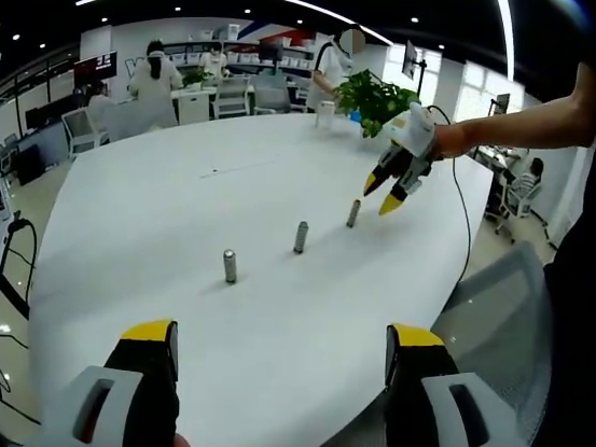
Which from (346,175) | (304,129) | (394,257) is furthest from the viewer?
(304,129)

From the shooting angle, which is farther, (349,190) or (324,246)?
(349,190)

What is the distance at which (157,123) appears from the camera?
1.040 m

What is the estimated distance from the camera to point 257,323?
0.260m

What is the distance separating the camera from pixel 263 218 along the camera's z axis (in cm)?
43.1

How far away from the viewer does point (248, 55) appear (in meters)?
4.444

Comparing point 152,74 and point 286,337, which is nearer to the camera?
point 286,337

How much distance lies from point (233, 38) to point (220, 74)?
1.868 m

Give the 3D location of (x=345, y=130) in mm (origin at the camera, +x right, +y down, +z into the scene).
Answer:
(256, -492, 1128)

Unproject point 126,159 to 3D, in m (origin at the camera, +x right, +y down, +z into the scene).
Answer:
(-0.576, -0.216, 0.590)

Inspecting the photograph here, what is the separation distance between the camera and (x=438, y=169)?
0.887 metres

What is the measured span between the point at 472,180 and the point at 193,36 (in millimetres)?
5823

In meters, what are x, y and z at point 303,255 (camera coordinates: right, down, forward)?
(0.009, 0.052, 0.365)

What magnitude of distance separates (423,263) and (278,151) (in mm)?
557

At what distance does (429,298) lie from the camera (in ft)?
1.037

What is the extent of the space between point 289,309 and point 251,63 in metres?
6.064

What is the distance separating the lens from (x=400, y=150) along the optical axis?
14.18 inches

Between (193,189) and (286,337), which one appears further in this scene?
(193,189)

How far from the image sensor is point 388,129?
0.312 m

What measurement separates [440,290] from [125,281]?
0.513 m

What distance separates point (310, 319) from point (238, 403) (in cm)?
14.0

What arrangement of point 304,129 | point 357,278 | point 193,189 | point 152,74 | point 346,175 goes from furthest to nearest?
point 152,74 > point 304,129 > point 346,175 > point 193,189 > point 357,278

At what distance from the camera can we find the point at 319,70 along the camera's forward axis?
53.62 inches
